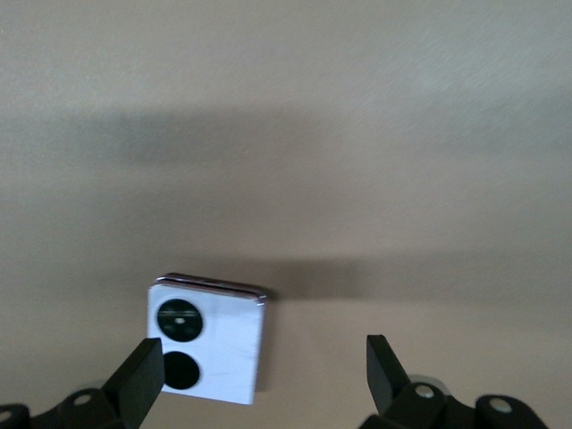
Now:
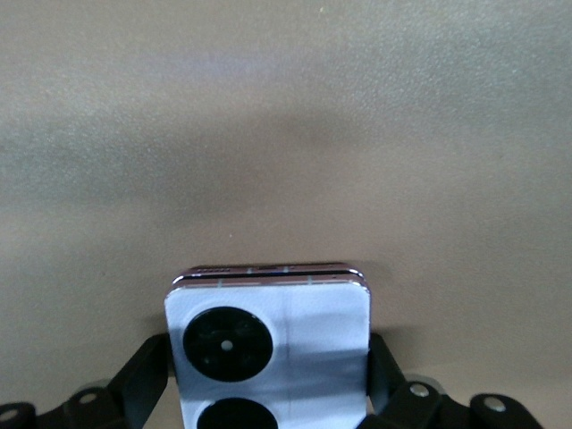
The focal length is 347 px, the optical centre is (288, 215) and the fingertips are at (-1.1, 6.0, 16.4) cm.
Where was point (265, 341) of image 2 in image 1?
[201, 322]
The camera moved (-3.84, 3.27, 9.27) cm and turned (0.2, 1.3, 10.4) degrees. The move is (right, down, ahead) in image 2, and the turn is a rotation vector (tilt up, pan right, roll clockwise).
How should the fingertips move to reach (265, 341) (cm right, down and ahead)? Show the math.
In image 1: (201, 322)
Lens distortion: small
Corrected for the turn = (201, 322) rotated by (-0.2, -1.3, -10.4) degrees = (214, 339)
Shift in x = 214 - 265 = -51 px
Pixels from centre = 214 - 288 = -74 px
Depth = (focal length * move right - pixels from centre * move ahead) / shift = (347 * (-3.84) - (-74) * 9.27) / (-51) = (-1332.48 - (-685.98)) / (-51) = -646.5 / (-51) = 12.7 cm
Right of the camera = (x - centre x) * depth / focal length = (265 - 288) * 12.7 / 347 = -0.8 cm
Down from the camera = (y - centre y) * depth / focal length = (341 - 215) * 12.7 / 347 = 4.6 cm
Offset = (right, down, depth) - fingertips = (-0.8, 4.6, 12.7) - (-1.1, 6.0, 16.4) = (0.3, -1.4, -3.7) cm
Between the fingers? no
